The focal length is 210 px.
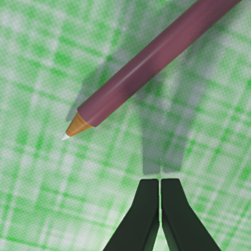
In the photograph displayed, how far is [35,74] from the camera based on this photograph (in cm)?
10.3

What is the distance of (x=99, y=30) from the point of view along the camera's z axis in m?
0.095

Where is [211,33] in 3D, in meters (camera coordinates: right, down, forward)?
(0.038, -0.041, 0.090)

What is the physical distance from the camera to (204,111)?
99mm

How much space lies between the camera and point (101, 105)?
91 mm

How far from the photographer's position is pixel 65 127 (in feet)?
0.354

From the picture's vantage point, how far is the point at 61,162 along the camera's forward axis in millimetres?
113

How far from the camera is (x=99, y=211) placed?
118mm

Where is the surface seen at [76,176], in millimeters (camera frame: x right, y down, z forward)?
(-24, 26, 114)

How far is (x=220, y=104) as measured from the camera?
0.097 metres
